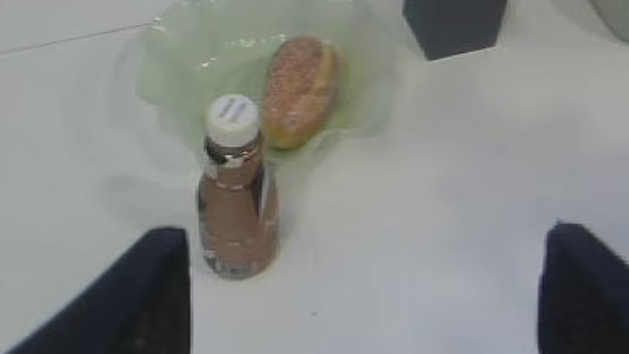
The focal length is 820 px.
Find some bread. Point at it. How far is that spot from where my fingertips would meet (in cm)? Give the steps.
Where the fingertips would meet: pixel (365, 285), depth ≈ 12.0 cm
Bread: pixel (302, 70), depth ≈ 67.0 cm
Ahead = object depth - fingertip depth = 67.0 - 12.0 = 55.0 cm
Right of the fingertips ≈ -4.1 cm
Down from the fingertips ≈ -3.0 cm
Total distance = √(ahead² + right² + down²) = √(55.0² + (-4.1)² + (-3.0)²) = 55.2 cm
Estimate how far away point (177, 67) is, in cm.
70.9
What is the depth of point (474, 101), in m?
0.739
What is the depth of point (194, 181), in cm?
66.5
